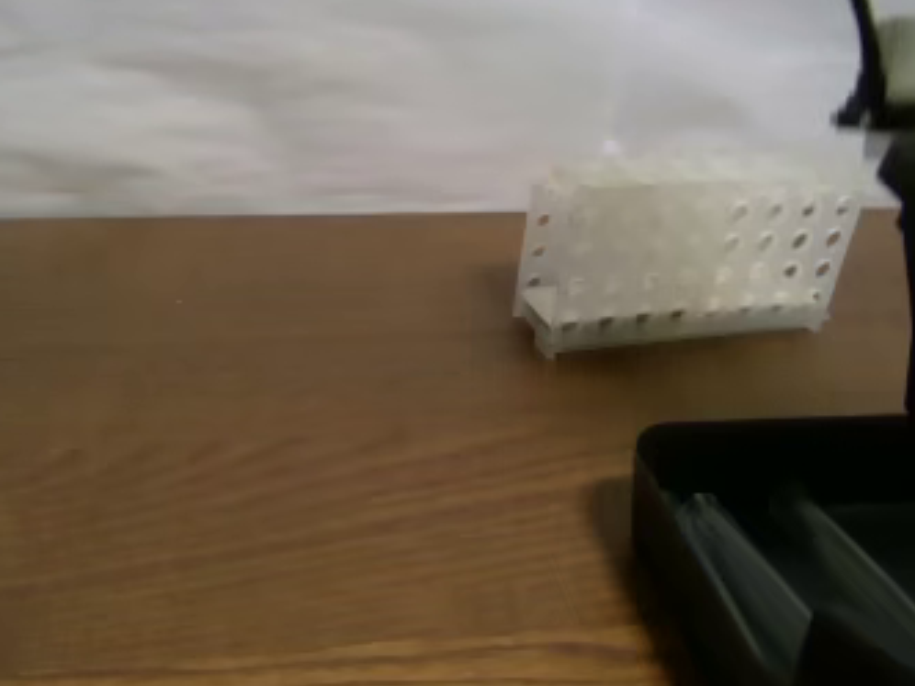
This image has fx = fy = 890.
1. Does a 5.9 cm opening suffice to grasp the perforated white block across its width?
no
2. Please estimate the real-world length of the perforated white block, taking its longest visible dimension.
18.4 cm
